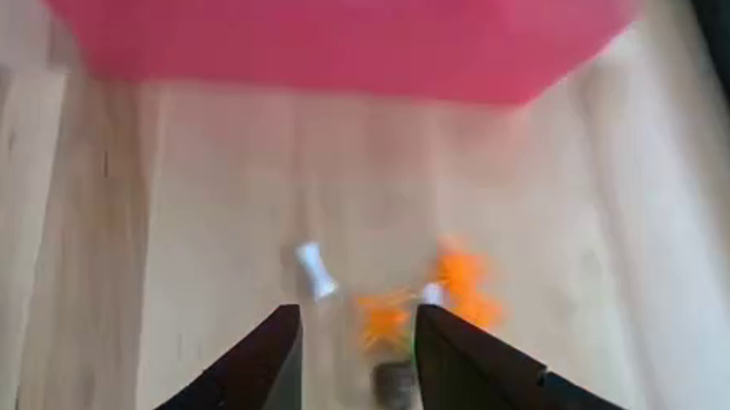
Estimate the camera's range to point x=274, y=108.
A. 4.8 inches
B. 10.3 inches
B.
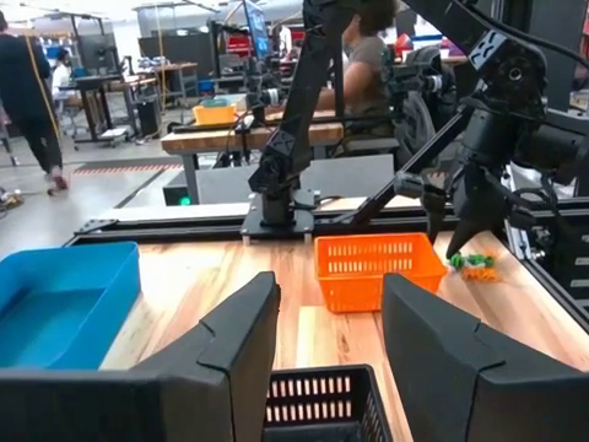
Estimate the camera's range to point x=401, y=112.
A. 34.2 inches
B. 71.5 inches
B.
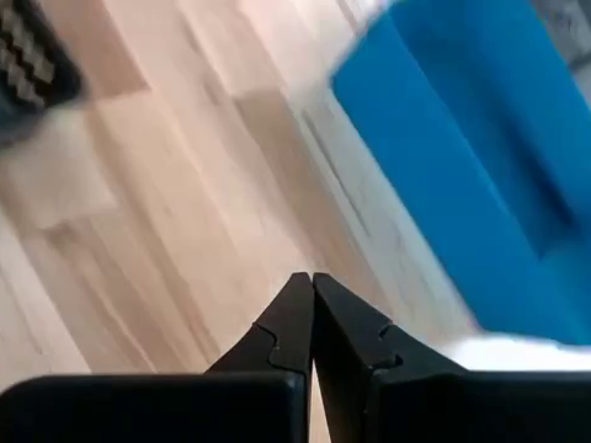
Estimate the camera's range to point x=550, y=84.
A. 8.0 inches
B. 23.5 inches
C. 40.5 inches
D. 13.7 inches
D.
